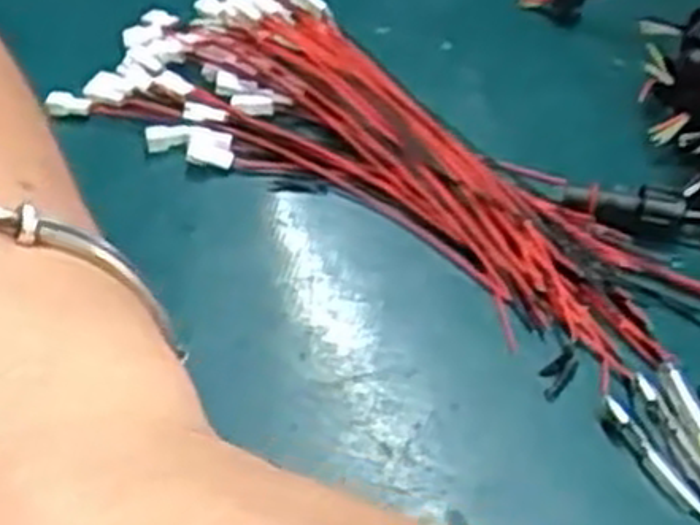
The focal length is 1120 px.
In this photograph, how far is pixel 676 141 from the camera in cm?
33.6

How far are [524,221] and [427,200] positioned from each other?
0.096 ft

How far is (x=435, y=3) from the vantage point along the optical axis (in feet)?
1.271

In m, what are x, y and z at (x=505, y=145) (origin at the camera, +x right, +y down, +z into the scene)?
(0.048, -0.036, 0.343)

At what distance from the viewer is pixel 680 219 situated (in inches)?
12.21

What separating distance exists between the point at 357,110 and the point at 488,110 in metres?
0.046

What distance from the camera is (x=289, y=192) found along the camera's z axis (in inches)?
12.92

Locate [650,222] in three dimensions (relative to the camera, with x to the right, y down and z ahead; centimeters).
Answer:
(8.3, -1.1, 31.0)

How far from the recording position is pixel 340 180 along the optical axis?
328 mm

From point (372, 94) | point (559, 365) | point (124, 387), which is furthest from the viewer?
point (372, 94)

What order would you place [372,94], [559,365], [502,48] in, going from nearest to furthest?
1. [559,365]
2. [372,94]
3. [502,48]

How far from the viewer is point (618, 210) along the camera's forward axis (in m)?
0.311

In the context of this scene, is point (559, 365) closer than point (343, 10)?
Yes

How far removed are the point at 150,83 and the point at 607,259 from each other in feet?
0.511

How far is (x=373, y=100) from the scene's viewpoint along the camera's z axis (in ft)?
1.120

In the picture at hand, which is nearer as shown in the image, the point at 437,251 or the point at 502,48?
the point at 437,251

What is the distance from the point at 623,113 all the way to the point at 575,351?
0.104 metres

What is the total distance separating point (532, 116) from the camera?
35.6cm

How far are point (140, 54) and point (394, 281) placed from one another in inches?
4.84

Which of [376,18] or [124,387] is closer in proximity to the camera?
[124,387]

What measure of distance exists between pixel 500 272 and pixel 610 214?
1.49 inches

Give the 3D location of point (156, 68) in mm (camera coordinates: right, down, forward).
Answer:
(-63, -63, 362)

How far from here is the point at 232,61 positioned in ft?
1.174
